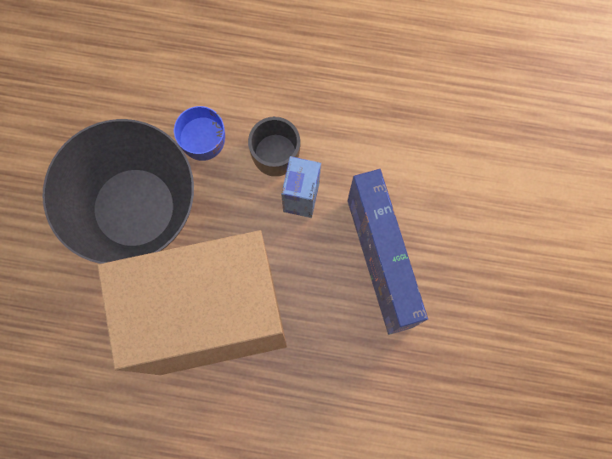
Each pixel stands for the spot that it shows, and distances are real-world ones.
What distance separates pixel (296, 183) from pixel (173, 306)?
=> 0.182 m
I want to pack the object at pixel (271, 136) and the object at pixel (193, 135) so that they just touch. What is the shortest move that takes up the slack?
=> 0.025 m
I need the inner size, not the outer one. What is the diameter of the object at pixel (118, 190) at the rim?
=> 0.128 m
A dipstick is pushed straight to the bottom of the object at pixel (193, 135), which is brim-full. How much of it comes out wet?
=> 0.024 m
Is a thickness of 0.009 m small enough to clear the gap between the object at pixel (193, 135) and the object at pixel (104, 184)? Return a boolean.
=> true
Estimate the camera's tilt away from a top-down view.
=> 12°
